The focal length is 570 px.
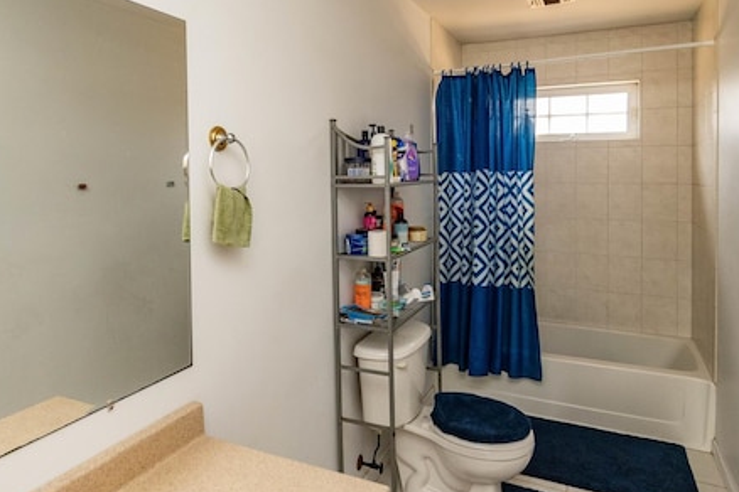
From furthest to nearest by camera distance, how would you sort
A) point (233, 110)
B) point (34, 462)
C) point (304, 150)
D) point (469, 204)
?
point (469, 204), point (304, 150), point (233, 110), point (34, 462)

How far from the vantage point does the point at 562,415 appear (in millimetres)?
3440

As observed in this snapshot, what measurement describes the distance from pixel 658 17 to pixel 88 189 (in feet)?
12.2

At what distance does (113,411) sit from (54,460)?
17 centimetres

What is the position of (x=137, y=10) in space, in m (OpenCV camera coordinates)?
(-0.53, -0.54, 1.29)

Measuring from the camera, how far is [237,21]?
1.65 meters

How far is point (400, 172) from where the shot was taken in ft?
7.64

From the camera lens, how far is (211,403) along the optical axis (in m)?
1.52

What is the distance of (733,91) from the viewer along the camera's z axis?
272 centimetres

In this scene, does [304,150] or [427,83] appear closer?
[304,150]

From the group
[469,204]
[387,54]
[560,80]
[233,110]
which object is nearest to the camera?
[233,110]

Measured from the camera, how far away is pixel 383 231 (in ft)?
7.36

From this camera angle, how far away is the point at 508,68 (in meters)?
3.31

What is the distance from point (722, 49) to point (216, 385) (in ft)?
9.29

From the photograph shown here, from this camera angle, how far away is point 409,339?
2396 mm

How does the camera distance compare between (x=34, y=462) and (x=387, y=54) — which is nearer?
(x=34, y=462)

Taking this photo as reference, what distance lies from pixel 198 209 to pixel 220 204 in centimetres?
6

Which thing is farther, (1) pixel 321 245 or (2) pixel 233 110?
(1) pixel 321 245

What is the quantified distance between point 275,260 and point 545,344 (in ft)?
9.15

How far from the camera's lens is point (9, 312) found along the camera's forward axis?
0.99 metres

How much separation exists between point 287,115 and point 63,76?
871mm

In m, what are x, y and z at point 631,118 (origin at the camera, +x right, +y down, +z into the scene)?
(1.69, -0.82, 3.97)

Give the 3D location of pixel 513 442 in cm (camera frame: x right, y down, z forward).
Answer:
(56, 77, 226)
